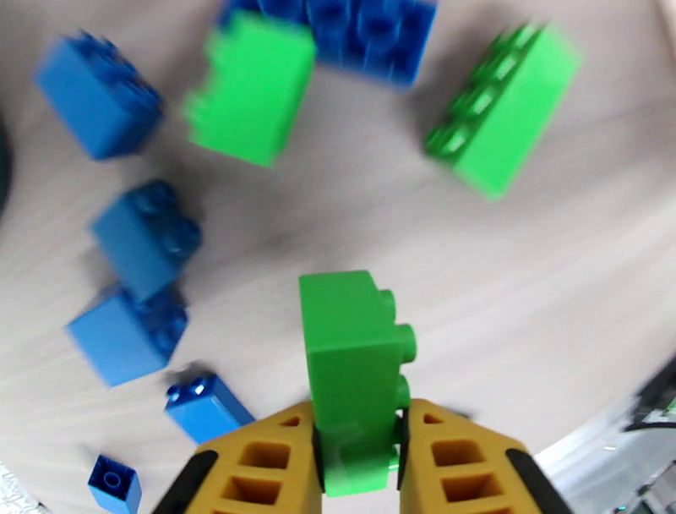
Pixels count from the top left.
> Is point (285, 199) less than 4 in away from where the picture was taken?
no
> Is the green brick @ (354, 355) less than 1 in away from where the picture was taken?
no
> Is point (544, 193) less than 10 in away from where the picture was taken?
yes
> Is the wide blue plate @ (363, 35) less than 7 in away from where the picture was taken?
yes
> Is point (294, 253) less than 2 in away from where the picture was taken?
no
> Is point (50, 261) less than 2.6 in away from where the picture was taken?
no
